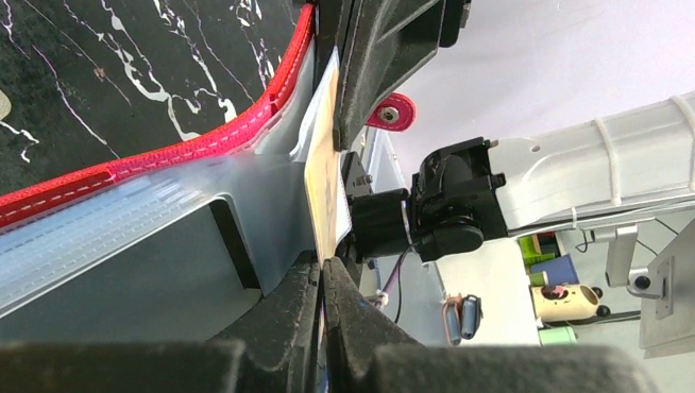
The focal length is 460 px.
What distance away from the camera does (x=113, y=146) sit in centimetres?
19.5

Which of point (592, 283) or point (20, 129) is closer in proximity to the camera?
point (20, 129)

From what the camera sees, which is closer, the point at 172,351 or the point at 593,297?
the point at 172,351

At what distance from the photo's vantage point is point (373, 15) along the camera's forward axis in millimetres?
149

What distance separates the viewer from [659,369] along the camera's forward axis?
2.426m

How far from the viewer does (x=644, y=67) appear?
0.600 metres

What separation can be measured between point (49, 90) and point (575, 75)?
627 mm

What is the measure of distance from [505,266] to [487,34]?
8.382 feet

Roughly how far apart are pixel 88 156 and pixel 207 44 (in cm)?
13.0

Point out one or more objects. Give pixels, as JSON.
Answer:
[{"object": "red card holder", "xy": [151, 168]}]

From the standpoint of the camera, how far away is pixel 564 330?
269.2cm

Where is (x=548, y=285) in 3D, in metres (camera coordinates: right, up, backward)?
(1.256, -0.556, -2.904)

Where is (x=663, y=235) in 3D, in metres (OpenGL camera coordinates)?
(0.514, -0.064, -0.762)

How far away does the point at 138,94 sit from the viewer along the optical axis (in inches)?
8.53

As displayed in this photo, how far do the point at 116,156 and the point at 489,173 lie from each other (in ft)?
0.931

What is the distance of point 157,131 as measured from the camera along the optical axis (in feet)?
0.737

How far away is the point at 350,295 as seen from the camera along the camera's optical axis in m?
0.104

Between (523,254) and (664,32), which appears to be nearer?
(664,32)
